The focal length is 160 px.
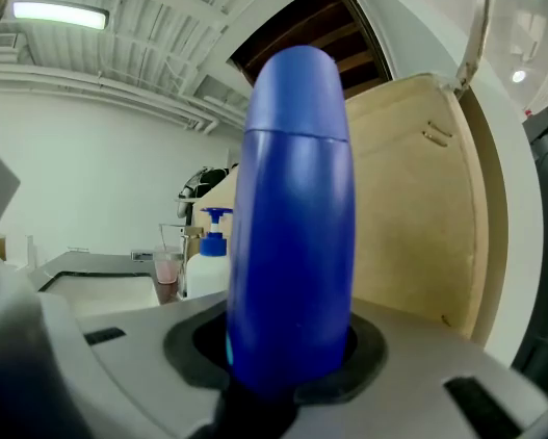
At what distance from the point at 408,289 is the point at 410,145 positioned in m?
0.087

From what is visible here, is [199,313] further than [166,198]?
No

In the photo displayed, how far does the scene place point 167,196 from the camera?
2096mm

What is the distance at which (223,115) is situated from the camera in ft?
6.992

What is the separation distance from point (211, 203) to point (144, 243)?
2.390 m

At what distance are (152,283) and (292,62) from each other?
586mm

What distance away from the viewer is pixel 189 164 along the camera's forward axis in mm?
2289

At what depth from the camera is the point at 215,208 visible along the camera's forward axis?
174 mm

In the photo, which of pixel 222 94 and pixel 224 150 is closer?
pixel 222 94

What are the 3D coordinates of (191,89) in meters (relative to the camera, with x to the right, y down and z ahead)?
(-1.074, -1.654, 1.519)

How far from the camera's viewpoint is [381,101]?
0.240 feet

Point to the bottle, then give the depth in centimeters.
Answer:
(291, 214), 4.7 centimeters

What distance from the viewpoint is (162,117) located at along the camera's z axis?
186.8 centimetres

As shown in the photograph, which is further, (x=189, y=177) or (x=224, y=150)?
(x=224, y=150)

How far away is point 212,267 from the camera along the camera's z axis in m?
0.141

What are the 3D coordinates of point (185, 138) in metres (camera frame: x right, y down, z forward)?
(-1.472, -1.316, 2.213)

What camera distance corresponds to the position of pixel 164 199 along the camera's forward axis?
206.5 centimetres

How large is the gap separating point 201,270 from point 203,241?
0.136 ft
